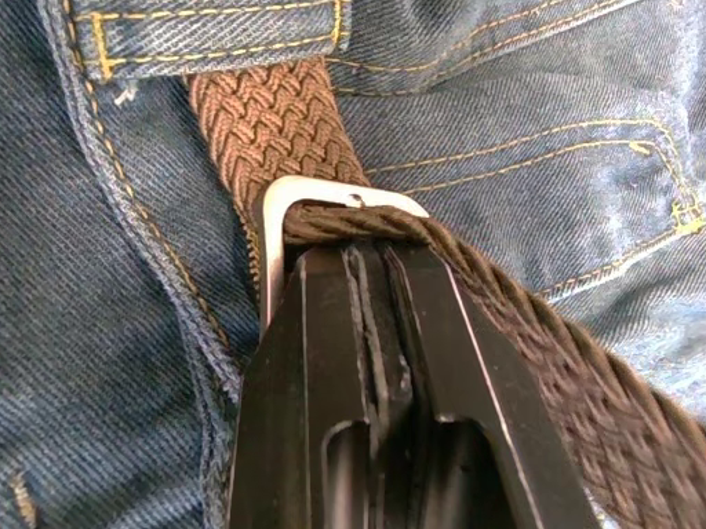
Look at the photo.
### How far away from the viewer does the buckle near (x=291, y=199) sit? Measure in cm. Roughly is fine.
The buckle near (x=291, y=199) sits about 9cm away.

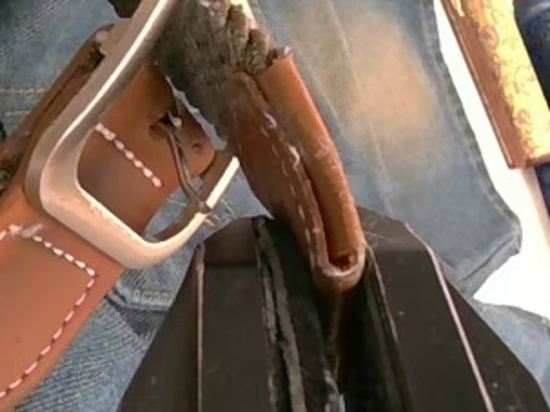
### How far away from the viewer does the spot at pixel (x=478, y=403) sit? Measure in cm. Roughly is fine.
The spot at pixel (x=478, y=403) sits about 6cm away.

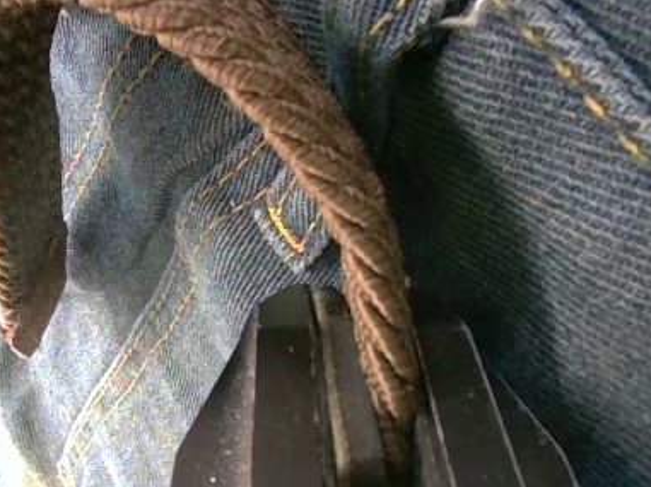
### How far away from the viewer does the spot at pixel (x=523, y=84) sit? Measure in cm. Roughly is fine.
The spot at pixel (x=523, y=84) sits about 7cm away.

